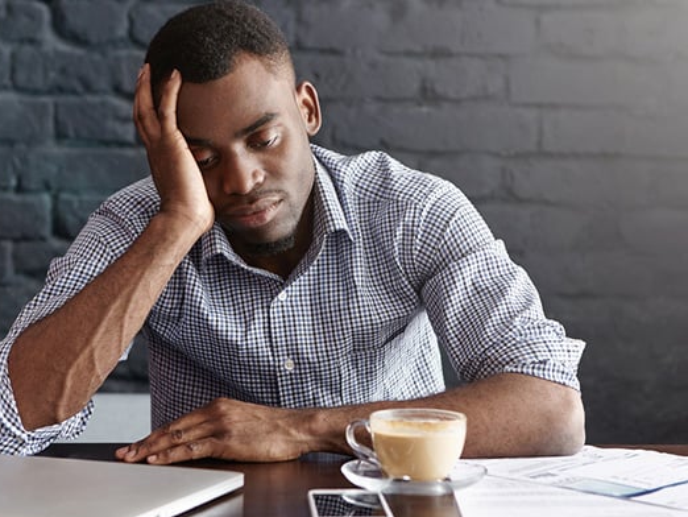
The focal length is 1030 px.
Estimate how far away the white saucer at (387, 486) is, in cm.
103.3
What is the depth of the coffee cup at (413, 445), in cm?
105.8
